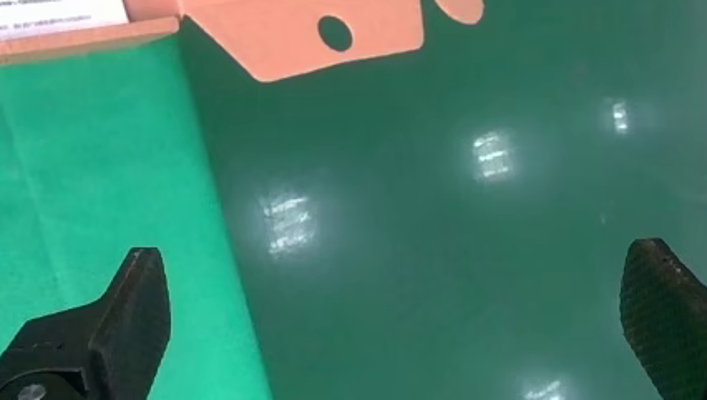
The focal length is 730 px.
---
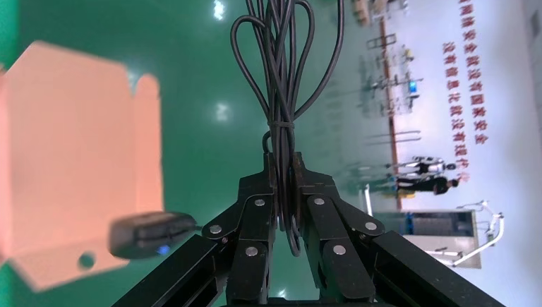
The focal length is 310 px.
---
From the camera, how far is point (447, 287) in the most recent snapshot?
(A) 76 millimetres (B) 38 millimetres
A

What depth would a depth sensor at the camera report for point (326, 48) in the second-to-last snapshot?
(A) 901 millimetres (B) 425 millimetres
B

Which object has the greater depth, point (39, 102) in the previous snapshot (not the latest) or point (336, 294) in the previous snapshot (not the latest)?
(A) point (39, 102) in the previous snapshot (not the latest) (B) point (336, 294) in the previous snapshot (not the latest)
B

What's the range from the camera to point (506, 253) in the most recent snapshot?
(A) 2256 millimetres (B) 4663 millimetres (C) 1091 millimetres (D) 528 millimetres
B

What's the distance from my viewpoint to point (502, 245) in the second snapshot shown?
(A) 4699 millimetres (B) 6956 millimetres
A

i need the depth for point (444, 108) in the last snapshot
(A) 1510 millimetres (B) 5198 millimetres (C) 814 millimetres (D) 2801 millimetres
B

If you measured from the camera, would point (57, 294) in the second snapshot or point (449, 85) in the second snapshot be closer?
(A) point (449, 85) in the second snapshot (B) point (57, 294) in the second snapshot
B

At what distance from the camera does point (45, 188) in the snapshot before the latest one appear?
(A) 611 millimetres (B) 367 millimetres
B

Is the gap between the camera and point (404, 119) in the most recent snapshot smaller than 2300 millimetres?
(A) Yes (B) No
B

